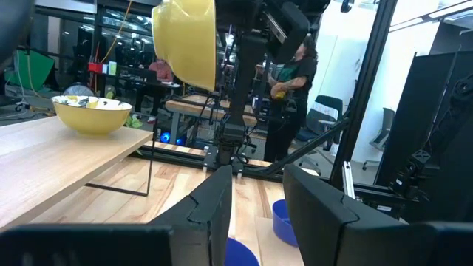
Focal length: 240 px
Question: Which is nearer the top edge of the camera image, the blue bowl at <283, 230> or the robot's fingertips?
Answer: the robot's fingertips

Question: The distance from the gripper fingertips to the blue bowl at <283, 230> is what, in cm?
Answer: 41.4cm

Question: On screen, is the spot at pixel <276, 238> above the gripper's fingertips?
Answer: no

